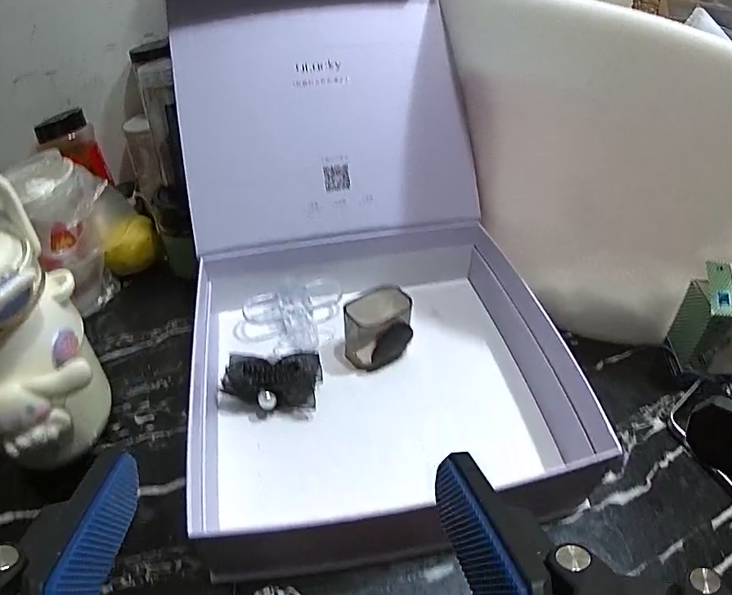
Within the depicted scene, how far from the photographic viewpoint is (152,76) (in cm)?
34.6

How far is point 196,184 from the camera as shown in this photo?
35.0 centimetres

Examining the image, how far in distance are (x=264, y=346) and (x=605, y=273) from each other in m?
0.261

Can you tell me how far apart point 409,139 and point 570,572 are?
0.345 meters

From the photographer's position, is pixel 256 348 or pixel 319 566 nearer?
pixel 319 566

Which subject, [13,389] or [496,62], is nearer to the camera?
[13,389]

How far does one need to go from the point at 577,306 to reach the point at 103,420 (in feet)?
1.155

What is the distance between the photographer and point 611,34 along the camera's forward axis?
247 millimetres

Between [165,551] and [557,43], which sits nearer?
[165,551]

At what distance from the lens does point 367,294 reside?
34.1cm

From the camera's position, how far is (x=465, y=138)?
0.381m

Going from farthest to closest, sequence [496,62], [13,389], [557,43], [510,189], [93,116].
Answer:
[93,116] > [510,189] > [496,62] > [557,43] > [13,389]

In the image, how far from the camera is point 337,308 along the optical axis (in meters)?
0.388

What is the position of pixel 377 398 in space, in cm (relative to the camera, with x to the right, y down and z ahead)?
(0.8, 6.6, 32.6)

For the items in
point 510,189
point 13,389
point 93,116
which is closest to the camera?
point 13,389

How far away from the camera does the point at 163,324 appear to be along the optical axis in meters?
0.388

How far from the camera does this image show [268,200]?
36.1cm

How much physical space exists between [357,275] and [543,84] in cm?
20.3

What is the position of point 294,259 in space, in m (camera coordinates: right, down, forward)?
(-0.054, -0.029, 0.376)

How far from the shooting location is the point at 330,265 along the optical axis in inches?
15.17

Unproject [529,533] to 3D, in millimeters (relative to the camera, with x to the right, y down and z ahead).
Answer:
(32, 43, 84)

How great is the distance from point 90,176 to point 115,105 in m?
0.175

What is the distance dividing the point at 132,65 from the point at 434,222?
0.364 metres
